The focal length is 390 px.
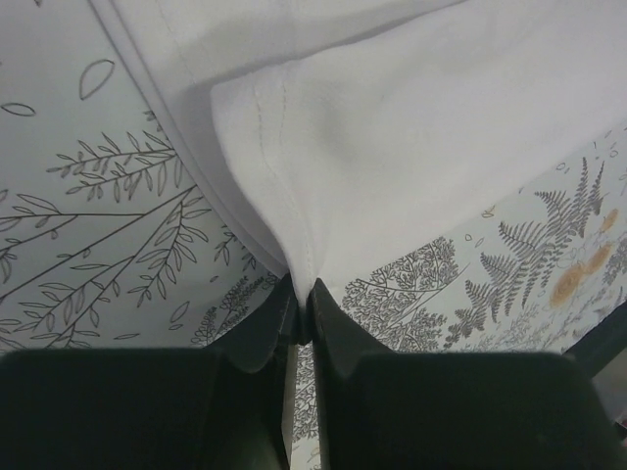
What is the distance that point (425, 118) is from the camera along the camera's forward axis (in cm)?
14.9

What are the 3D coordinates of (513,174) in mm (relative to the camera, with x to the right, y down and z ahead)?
(106, -33, 195)

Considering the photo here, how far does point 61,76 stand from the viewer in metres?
0.088

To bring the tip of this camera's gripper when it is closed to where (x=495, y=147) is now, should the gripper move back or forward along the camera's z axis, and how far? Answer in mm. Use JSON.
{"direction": "forward", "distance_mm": 28}

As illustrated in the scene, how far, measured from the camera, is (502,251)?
225mm

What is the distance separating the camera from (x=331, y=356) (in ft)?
0.238

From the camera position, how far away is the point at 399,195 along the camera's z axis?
16.0cm

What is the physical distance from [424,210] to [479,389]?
5.82 inches

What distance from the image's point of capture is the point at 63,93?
90mm

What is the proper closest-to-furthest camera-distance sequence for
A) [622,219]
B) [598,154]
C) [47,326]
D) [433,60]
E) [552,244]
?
[47,326] < [433,60] < [598,154] < [552,244] < [622,219]

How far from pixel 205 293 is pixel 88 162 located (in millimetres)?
57

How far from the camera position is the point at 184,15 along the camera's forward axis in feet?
0.311

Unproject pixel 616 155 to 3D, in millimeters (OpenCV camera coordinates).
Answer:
(202, -54, 246)

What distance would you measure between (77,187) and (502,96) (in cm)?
16.6

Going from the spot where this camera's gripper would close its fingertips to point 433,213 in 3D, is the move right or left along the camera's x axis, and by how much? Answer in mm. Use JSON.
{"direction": "right", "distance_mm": 60}

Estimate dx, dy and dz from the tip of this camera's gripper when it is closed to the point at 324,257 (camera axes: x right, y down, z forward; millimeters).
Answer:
(9, -11, 3)

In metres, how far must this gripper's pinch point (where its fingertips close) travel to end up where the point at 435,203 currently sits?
0.073

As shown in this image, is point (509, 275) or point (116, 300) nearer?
point (116, 300)

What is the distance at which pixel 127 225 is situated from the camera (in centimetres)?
11.0

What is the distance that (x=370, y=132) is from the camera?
0.138m

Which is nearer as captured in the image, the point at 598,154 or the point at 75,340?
the point at 75,340

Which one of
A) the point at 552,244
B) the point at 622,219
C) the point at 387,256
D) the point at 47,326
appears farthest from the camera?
the point at 622,219

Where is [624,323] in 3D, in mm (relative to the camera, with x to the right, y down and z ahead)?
(373, 100, 444)

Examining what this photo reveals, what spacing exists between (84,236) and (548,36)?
19.6cm

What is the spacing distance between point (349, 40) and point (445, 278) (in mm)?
136

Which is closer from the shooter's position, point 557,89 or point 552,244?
point 557,89

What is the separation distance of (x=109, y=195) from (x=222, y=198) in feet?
0.106
